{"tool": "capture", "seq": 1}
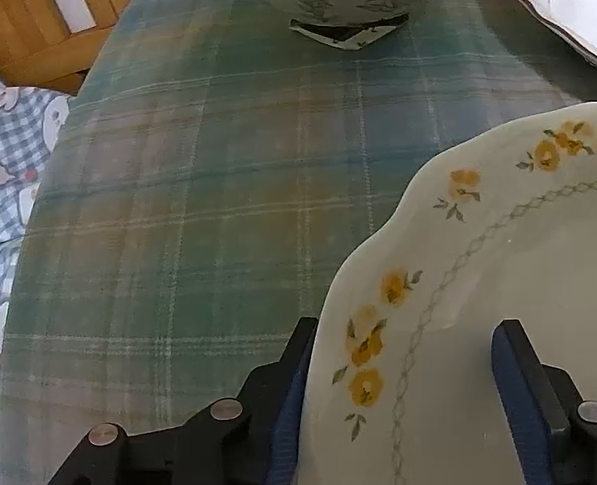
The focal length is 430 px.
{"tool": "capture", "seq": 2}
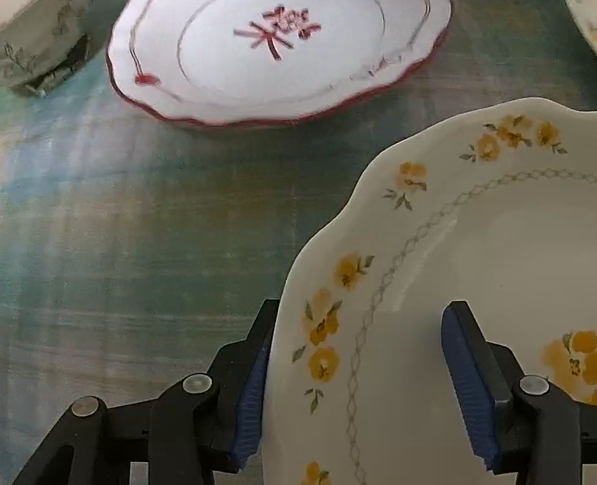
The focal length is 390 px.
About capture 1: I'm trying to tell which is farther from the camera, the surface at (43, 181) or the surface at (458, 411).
the surface at (43, 181)
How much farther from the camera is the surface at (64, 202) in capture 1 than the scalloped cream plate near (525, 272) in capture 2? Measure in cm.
6.0 centimetres
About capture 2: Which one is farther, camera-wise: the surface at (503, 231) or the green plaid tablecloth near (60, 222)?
the green plaid tablecloth near (60, 222)
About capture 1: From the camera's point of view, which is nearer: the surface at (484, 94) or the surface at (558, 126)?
the surface at (558, 126)
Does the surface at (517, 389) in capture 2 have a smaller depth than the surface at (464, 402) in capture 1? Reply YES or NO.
YES
